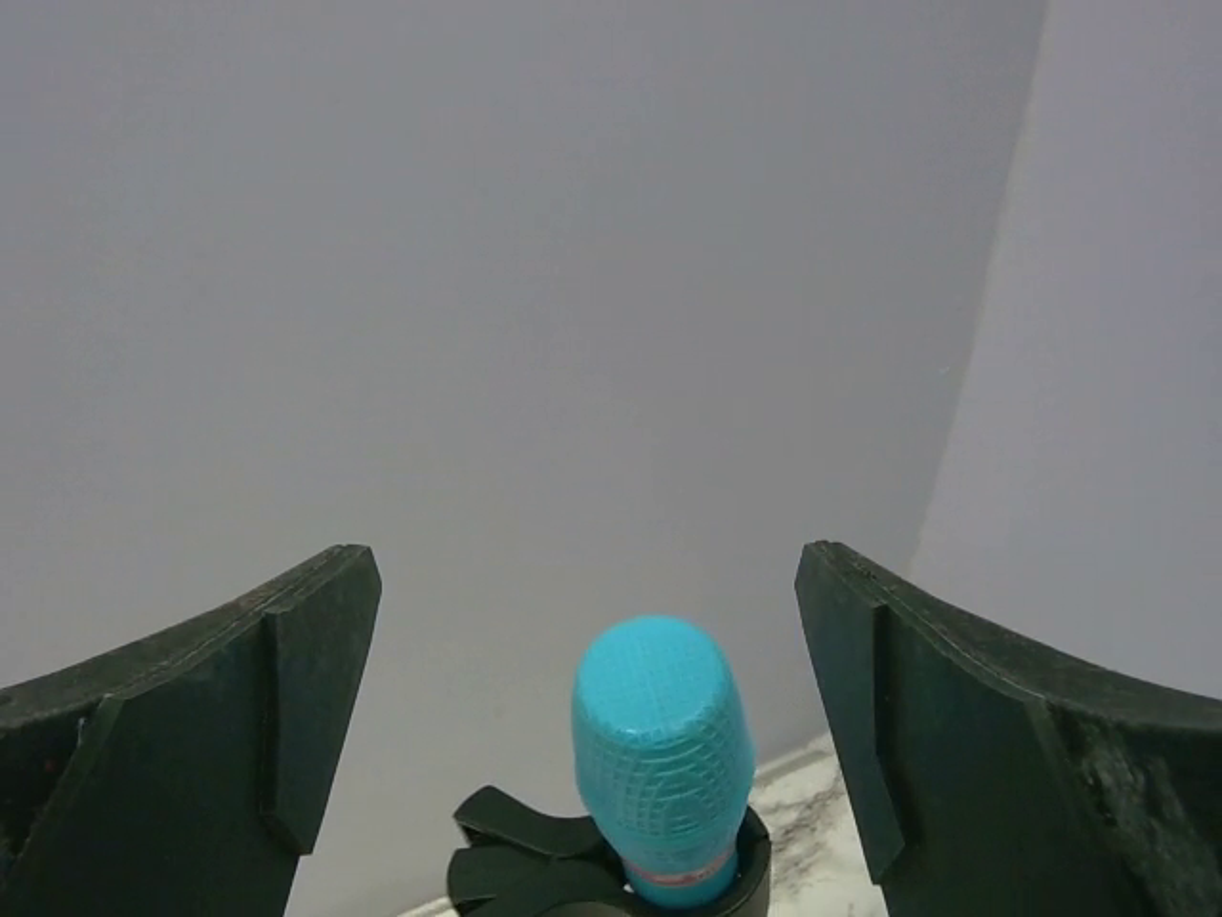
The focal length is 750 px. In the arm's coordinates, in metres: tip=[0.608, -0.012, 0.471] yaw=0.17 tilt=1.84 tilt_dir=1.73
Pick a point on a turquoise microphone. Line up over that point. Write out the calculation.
Turquoise microphone: at (659, 753)
Spot straight below the gripper: (597, 678)
Error right in the image ≈ 0.012 m
Error up in the image ≈ -0.016 m
Image right, in the arm's axes = (cos(yaw), sin(yaw)) = (cos(0.17), sin(0.17)) = (0.986, 0.169)
Image up, in the arm's axes = (-sin(yaw), cos(yaw)) = (-0.169, 0.986)
Move = error right × image right + error up × image up = 0.012 × (0.986, 0.169) + (-0.016) × (-0.169, 0.986) = (0.015, -0.014) m
New position = tip + move = (0.608, -0.012) + (0.015, -0.014) = (0.623, -0.026) m
Length of the move = √(0.015² + (-0.014)²) = 0.021 m
Lined up already (within 0.02 m)? 0.021 ≥ 0.02, so no
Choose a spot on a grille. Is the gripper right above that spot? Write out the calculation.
Grille: at (653, 717)
Spot straight below the gripper: (597, 678)
Error right in the image ≈ 0.012 m
Error up in the image ≈ -0.011 m
Image right, in the arm's axes = (cos(yaw), sin(yaw)) = (cos(0.17), sin(0.17)) = (0.986, 0.169)
Image up, in the arm's axes = (-sin(yaw), cos(yaw)) = (-0.169, 0.986)
Move = error right × image right + error up × image up = 0.012 × (0.986, 0.169) + (-0.011) × (-0.169, 0.986) = (0.014, -0.009) m
New position = tip + move = (0.608, -0.012) + (0.014, -0.009) = (0.622, -0.021) m
Length of the move = √(0.014² + (-0.009)²) = 0.017 m
Lined up (within 0.02 m)? 0.017 < 0.02, so yes
